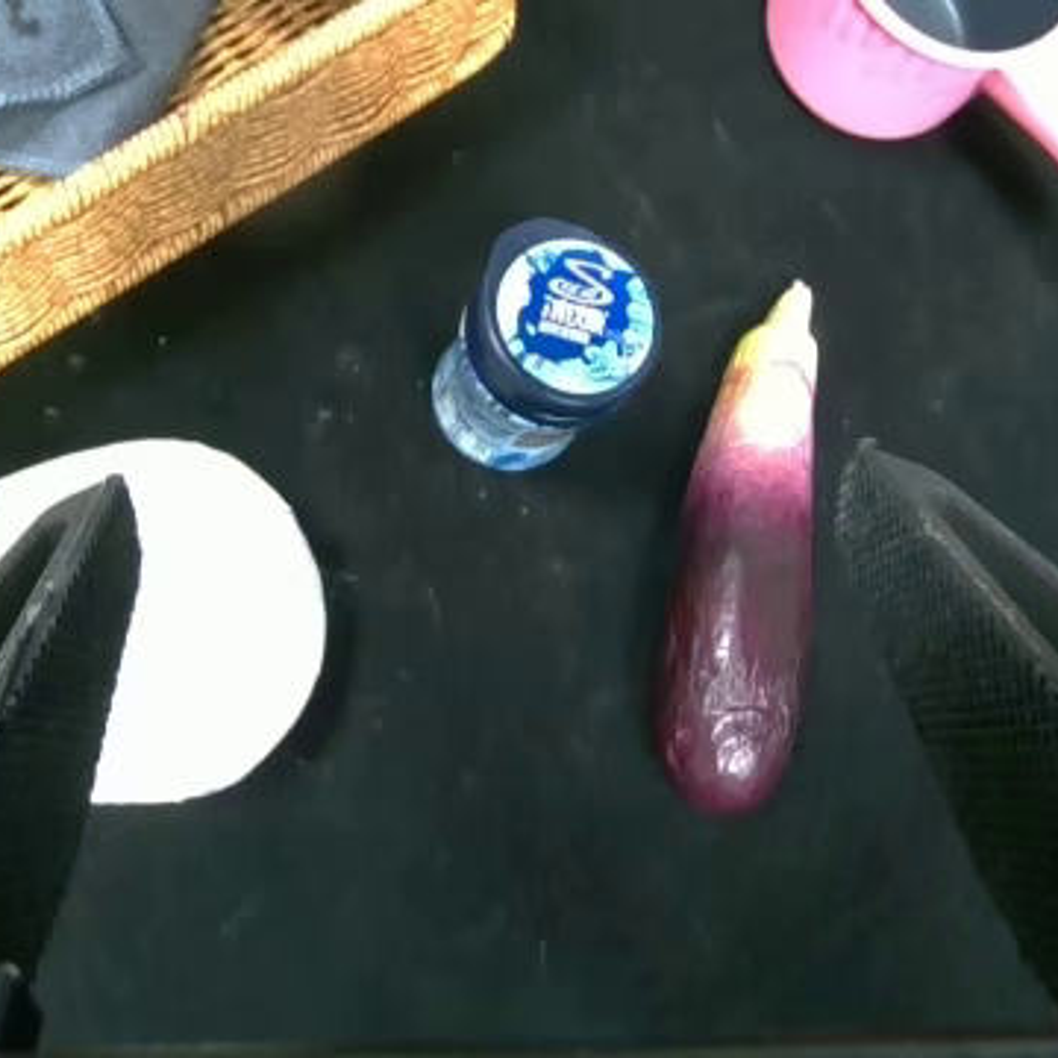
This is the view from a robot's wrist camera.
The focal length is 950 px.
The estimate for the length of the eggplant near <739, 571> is 6.4 inches.
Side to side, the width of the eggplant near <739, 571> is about 1.4 inches.
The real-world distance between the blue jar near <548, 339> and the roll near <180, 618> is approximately 5.0 inches.
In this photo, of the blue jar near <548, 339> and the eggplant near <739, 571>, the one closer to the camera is the blue jar.
